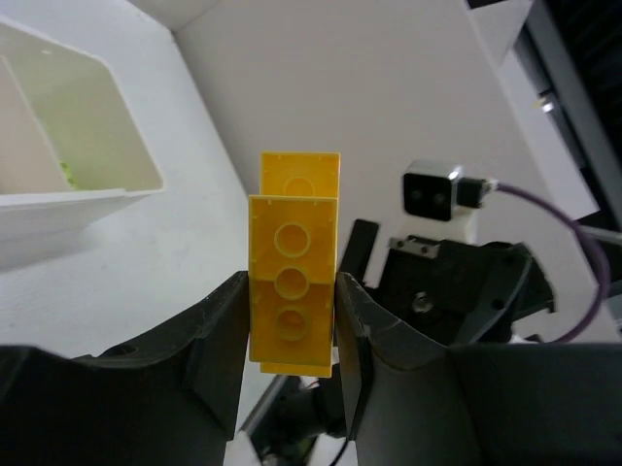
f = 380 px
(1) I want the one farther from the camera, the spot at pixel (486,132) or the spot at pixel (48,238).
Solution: the spot at pixel (486,132)
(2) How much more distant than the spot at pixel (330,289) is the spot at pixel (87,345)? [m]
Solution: 0.189 metres
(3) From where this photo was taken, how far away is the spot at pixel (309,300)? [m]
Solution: 0.135 metres
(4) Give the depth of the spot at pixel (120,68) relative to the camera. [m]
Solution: 0.552 metres
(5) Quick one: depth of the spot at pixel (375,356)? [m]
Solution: 0.068 metres
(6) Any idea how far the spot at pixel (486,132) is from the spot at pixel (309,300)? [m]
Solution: 0.708 metres
